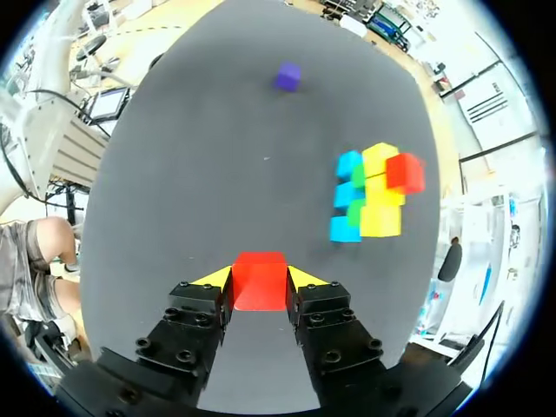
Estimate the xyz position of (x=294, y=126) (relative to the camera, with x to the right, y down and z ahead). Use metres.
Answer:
(0.037, -0.101, 0.227)

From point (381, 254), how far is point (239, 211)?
220 mm

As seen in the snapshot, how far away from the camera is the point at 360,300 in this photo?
8.66 inches

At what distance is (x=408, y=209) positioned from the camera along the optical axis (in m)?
0.256

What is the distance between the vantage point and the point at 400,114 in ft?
0.938

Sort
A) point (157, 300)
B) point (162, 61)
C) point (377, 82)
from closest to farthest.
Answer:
point (157, 300)
point (162, 61)
point (377, 82)

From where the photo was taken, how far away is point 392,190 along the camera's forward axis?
0.463ft

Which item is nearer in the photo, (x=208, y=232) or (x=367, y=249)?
(x=208, y=232)

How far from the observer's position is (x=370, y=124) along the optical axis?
0.847ft

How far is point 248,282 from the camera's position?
0.328 ft

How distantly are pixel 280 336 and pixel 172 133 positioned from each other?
11.56 inches

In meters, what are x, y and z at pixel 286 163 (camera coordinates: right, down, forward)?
(0.023, -0.047, 0.218)

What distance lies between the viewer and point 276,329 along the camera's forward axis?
0.194 m

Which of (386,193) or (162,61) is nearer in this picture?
(386,193)

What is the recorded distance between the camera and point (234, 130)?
0.210m

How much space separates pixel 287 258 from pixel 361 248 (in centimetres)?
11.0

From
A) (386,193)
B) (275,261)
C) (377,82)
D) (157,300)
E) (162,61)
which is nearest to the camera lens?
(275,261)

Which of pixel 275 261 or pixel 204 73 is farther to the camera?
pixel 204 73

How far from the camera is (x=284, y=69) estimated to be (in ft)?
0.674

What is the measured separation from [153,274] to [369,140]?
361 mm

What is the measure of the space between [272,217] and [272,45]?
0.308m

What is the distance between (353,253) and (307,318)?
0.187 m

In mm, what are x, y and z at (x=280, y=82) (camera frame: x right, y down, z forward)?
(19, -176, 226)
